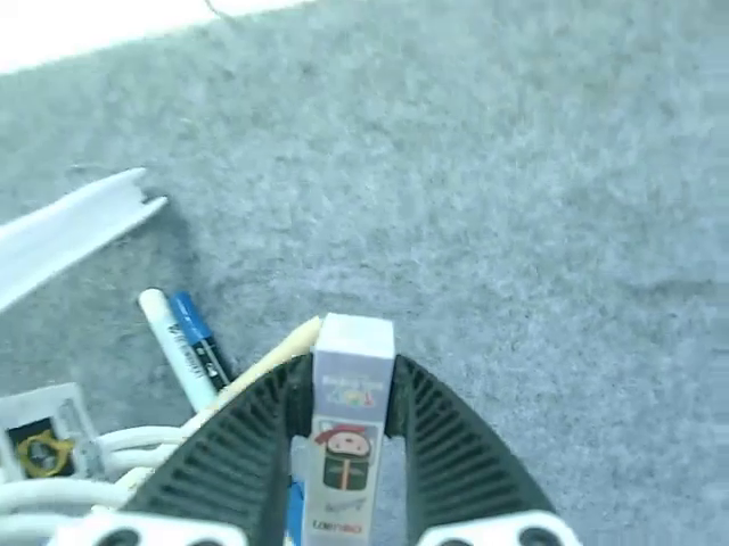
From the viewpoint of this photo, the small white eraser near (346, 422) is 11.8 cm away.
From the viewpoint of this photo, the spot at (508, 358) is 21.1 cm away.
From the viewpoint of this photo, the spot at (560, 523) is 7.6 cm away.
